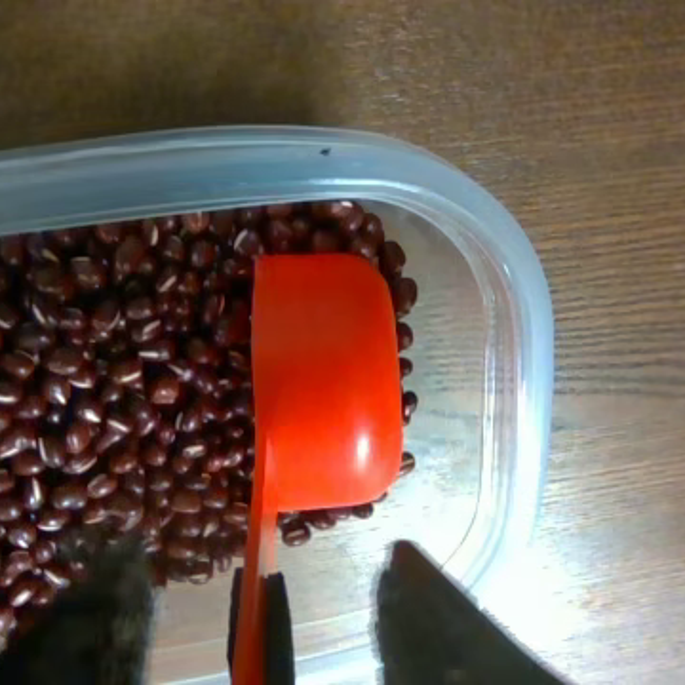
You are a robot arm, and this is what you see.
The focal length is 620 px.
Q: Which gripper-frame move puts the fingers right at the red scoop seen at x=324, y=389?
A: 0.01 m right / 0.01 m up / 0.03 m forward
